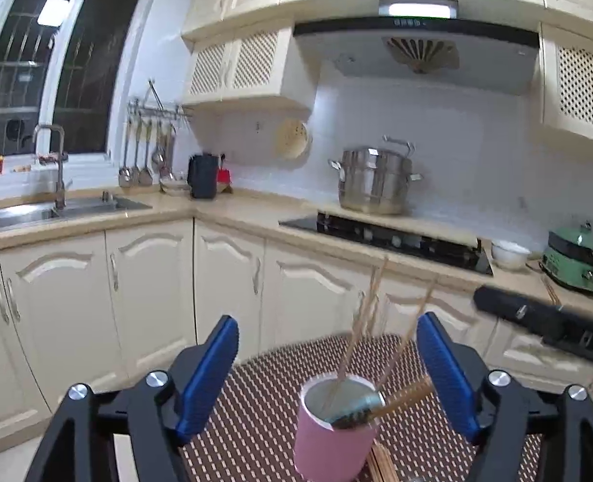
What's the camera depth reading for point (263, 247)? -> Roughly 103.2 centimetres.
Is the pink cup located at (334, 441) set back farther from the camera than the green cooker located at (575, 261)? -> No.
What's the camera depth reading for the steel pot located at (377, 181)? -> Roughly 99.9 centimetres.
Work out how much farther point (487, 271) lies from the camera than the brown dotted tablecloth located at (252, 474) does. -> Roughly 50.2 centimetres.
